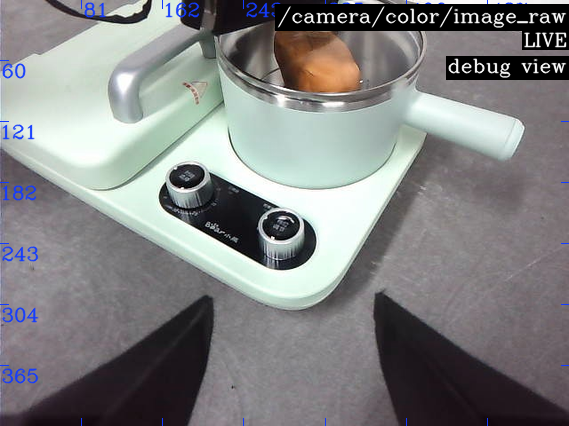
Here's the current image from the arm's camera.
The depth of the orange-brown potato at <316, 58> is 0.30 metres.
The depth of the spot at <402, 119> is 0.31 metres.
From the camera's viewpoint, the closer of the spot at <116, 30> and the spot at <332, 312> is the spot at <332, 312>.
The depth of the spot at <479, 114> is 0.29 metres.
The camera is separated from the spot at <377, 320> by 0.11 metres.
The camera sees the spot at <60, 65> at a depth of 0.38 metres.
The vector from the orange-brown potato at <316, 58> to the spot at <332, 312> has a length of 0.20 metres.
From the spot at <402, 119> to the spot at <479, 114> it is 0.05 metres.
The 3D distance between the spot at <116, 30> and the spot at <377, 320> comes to 0.43 metres.
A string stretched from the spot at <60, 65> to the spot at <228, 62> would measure 0.20 metres.
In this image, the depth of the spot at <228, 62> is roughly 0.28 metres.
